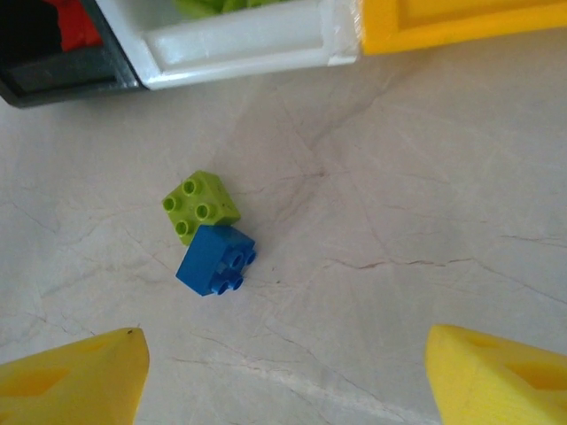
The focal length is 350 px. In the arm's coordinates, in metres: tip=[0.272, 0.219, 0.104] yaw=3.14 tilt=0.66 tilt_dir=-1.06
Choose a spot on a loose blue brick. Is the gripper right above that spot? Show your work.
Loose blue brick: pixel (215, 259)
Going straight down, the gripper lands at: (348, 298)
Error right in the picture ≈ -0.059 m
Error up in the picture ≈ 0.021 m
Picture right, in the arm's axes = (cos(yaw), sin(yaw)) = (cos(3.14), sin(3.14)) = (-1.000, 0.002)
Picture up, in the arm's axes = (-sin(yaw), cos(yaw)) = (-0.002, -1.000)
Move = error right × picture right + error up × picture up = -0.059 × (-1.000, 0.002) + 0.021 × (-0.002, -1.000) = (0.059, -0.021) m
Target = tip + move = (0.272, 0.219) + (0.059, -0.021) = (0.331, 0.198) m
Distance to move = √(0.059² + (-0.021)²) = 0.063 m
Lined up (within 0.02 m)? 0.063 ≥ 0.02, so no
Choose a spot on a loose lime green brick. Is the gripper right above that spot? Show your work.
Loose lime green brick: pixel (202, 205)
Going straight down, the gripper lands at: (348, 298)
Error right in the picture ≈ -0.073 m
Error up in the picture ≈ 0.050 m
Picture right, in the arm's axes = (cos(yaw), sin(yaw)) = (cos(3.14), sin(3.14)) = (-1.000, 0.002)
Picture up, in the arm's axes = (-sin(yaw), cos(yaw)) = (-0.002, -1.000)
Move = error right × picture right + error up × picture up = -0.073 × (-1.000, 0.002) + 0.050 × (-0.002, -1.000) = (0.073, -0.050) m
Target = tip + move = (0.272, 0.219) + (0.073, -0.050) = (0.345, 0.169) m
Distance to move = √(0.073² + (-0.050)²) = 0.088 m
Lined up (within 0.02 m)? 0.088 ≥ 0.02, so no
